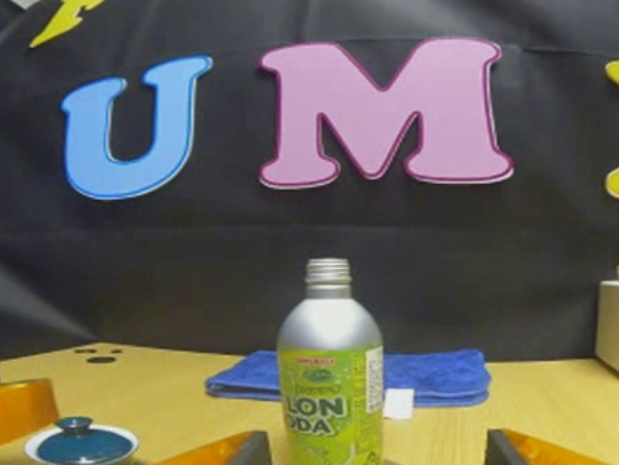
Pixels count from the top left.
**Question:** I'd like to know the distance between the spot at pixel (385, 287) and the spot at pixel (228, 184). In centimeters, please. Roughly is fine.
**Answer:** 29 cm

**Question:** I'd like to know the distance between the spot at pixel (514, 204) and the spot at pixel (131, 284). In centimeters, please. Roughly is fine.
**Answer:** 63 cm

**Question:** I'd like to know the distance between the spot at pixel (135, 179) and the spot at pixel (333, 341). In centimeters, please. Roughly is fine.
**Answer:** 56 cm

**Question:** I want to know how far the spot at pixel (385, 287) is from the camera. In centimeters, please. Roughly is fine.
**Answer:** 58 cm

